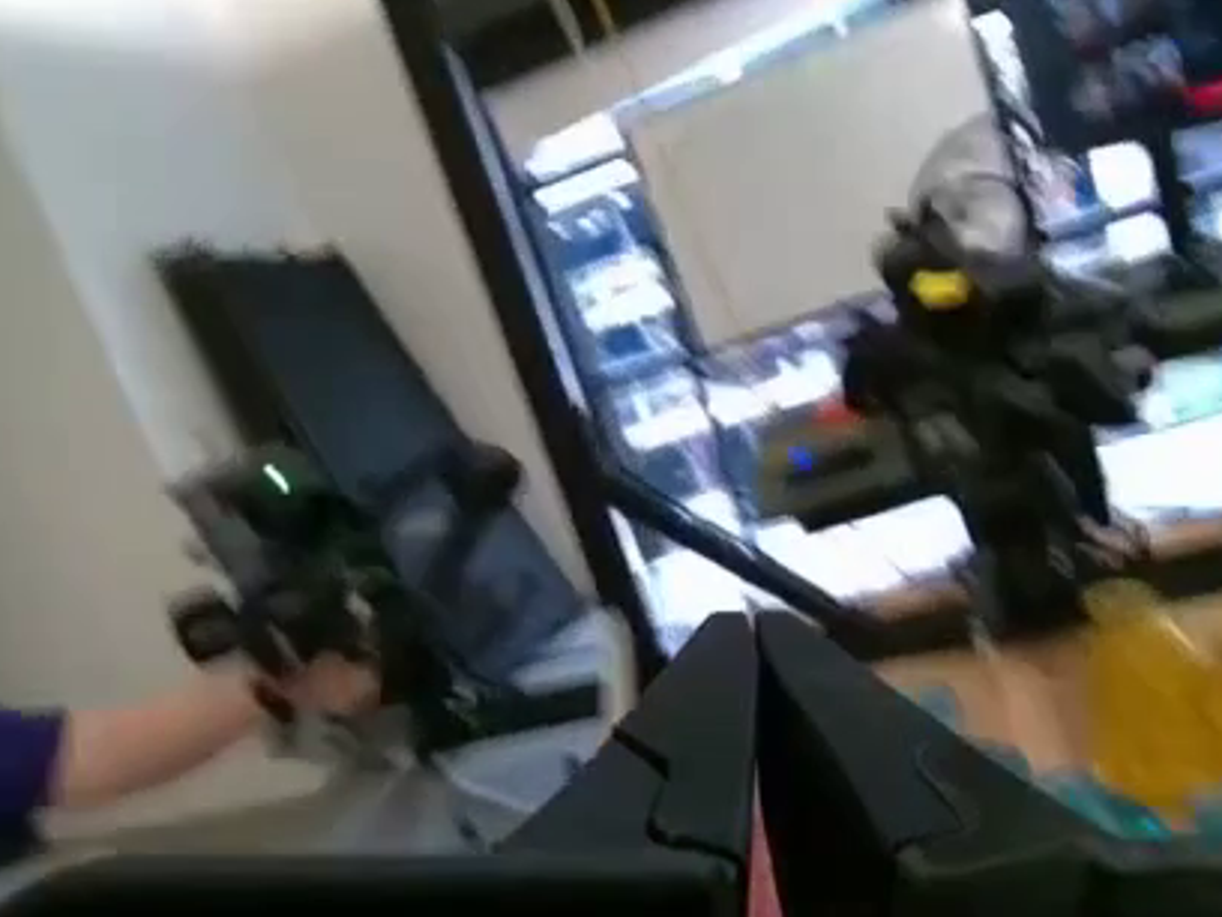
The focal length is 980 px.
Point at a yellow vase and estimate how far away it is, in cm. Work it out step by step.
Position in the image: (1154, 738)
Opposite edges: (1091, 700), (1204, 691)
Size in the image = √((1204 − 1091)² + (700 − 691)²) = 113 px
Real size ≈ 5.6 cm
Distance = focal length × real size ÷ size in the image = 980 × 5.6 ÷ 113 = 48.6 cm
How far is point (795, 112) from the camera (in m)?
3.45
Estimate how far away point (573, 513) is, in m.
0.89
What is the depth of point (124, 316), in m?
3.02
